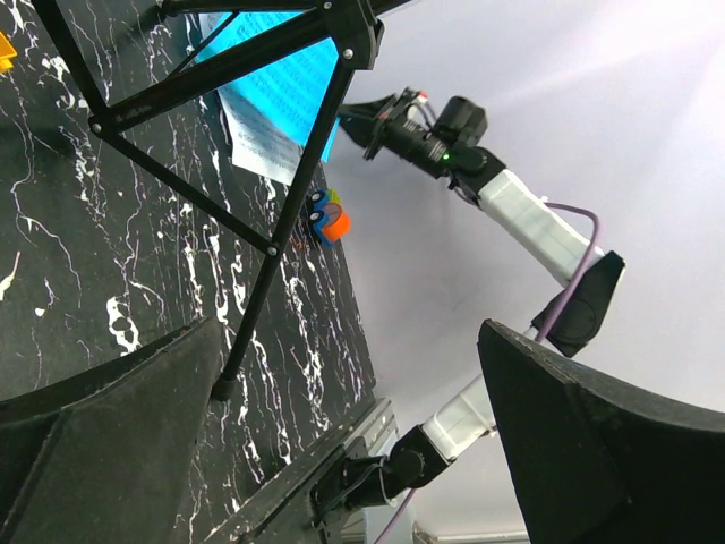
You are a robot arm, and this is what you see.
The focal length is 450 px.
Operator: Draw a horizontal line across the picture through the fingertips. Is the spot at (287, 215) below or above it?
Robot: Above.
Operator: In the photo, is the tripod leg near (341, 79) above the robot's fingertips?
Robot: Yes.
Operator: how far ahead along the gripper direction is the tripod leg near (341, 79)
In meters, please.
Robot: 0.197m.
